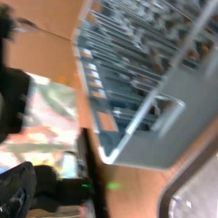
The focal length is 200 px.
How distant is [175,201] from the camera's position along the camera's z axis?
0.266 m

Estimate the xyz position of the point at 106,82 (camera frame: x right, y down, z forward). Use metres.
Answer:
(-0.005, -0.060, 0.451)

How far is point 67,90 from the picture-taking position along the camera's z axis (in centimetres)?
98.2

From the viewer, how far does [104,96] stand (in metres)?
0.406

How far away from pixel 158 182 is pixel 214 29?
0.235 m

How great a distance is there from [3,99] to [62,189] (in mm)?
308

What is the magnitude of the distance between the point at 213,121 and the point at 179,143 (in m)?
0.054

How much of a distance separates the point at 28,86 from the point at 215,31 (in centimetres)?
20.4

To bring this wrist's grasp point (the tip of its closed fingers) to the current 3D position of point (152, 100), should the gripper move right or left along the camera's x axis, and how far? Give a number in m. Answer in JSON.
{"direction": "right", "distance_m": 0.037}

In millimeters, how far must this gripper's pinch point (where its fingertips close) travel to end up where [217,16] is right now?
162

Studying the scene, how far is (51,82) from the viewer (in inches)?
36.01

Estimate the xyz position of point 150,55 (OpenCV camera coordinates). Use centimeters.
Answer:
(8.0, -10.3, 37.0)

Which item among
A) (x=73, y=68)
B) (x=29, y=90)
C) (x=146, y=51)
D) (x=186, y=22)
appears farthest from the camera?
(x=73, y=68)

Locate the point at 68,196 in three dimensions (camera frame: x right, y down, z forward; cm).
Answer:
(-8.9, 19.8, 45.2)

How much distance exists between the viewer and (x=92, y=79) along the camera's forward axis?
44.8 centimetres

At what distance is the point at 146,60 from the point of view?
1.214ft

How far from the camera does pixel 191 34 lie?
171 millimetres

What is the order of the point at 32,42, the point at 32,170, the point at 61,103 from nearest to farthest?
the point at 32,170 < the point at 32,42 < the point at 61,103

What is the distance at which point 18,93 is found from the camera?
0.730 feet

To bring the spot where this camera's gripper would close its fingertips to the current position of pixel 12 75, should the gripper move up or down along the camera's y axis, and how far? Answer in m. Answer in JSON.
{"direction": "up", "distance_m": 0.071}

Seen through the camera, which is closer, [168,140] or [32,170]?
[32,170]

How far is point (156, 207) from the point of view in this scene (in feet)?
0.947

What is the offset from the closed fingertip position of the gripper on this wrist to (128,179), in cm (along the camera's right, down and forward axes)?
(2.9, 10.2, 28.8)

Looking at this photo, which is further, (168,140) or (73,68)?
(73,68)

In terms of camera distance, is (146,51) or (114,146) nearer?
(114,146)

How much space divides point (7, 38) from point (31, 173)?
6.78 inches

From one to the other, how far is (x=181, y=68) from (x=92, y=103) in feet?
0.711
